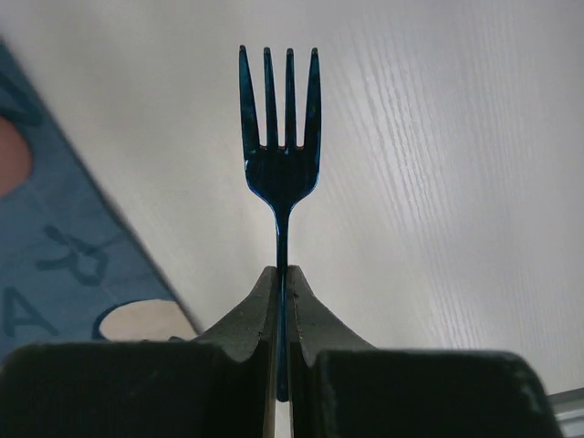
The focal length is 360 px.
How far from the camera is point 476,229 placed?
0.281 m

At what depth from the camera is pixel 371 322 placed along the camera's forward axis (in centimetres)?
32.2

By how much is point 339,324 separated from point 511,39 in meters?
0.235

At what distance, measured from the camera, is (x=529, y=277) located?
0.978 ft

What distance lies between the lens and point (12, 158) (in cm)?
24.8

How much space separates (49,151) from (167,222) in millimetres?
98

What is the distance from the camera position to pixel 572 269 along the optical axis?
29.4cm

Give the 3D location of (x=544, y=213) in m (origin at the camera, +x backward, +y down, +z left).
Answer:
(-0.273, -0.007, -0.195)

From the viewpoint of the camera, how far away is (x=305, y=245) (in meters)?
0.290

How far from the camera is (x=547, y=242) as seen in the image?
0.284 m

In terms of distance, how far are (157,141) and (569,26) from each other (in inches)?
11.03

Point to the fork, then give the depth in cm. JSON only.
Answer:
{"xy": [280, 164], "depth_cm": 12.1}

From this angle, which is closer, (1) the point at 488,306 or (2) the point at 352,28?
(2) the point at 352,28

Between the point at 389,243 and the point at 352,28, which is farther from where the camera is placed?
the point at 389,243

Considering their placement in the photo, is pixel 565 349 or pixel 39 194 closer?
pixel 39 194

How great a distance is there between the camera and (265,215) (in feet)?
0.920

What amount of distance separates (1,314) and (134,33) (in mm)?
285

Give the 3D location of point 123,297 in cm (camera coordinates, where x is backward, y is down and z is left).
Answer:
(-31.4, 6.6, 14.9)
